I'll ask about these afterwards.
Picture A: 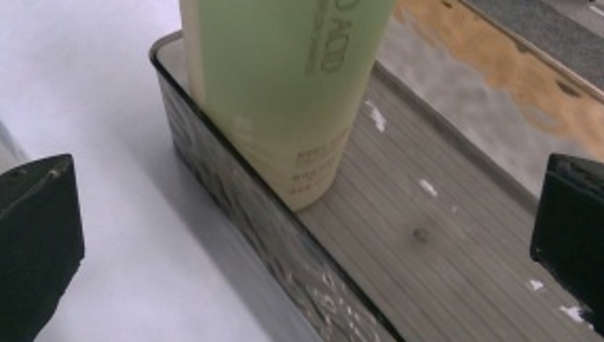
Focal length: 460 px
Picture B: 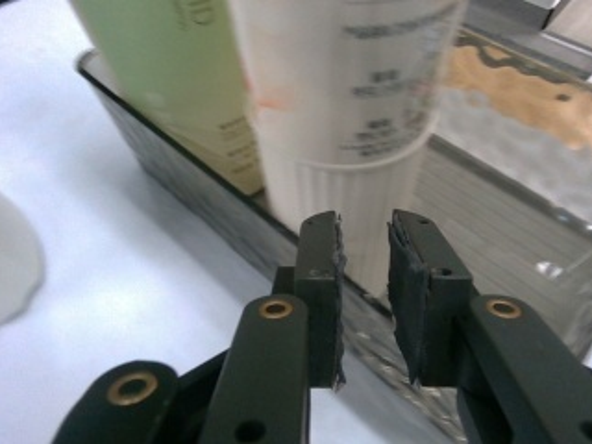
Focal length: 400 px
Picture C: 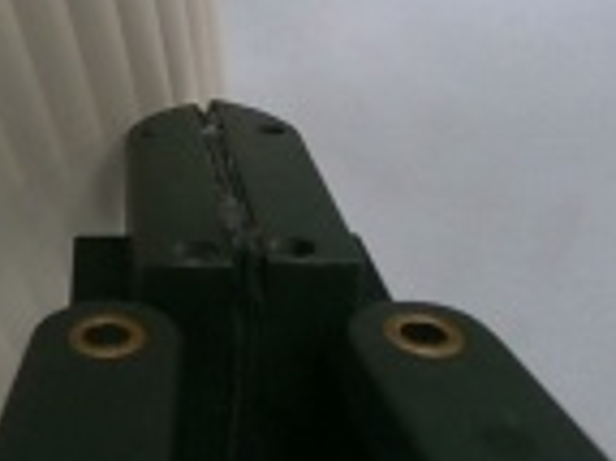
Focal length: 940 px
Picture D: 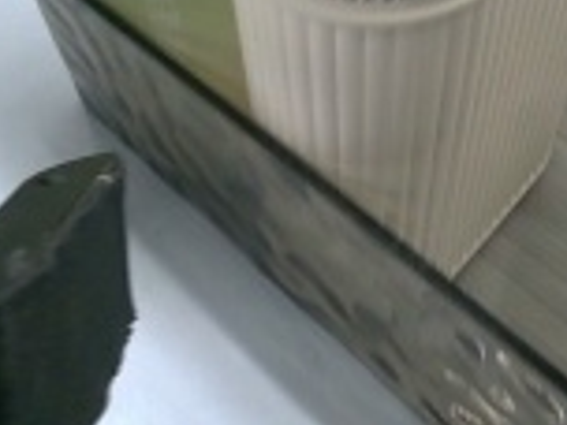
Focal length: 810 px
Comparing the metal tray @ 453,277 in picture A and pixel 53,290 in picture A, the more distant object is the metal tray @ 453,277 in picture A.
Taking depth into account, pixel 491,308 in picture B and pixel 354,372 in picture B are five inches apart.
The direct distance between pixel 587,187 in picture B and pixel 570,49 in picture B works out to fifty-six inches.
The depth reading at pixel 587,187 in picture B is eight inches.
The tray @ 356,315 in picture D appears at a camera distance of eight inches.
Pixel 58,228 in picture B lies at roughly ten inches from the camera.
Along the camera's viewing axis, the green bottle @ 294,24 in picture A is five inches out.
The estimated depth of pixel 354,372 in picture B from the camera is seven inches.
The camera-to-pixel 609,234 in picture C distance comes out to six inches.
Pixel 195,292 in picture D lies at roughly nine inches from the camera.
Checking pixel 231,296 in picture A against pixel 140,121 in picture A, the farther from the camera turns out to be pixel 140,121 in picture A.
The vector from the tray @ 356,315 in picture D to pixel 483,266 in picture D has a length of two inches.
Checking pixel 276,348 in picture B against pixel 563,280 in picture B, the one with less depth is pixel 276,348 in picture B.
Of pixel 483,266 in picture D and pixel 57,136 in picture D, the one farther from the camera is pixel 57,136 in picture D.
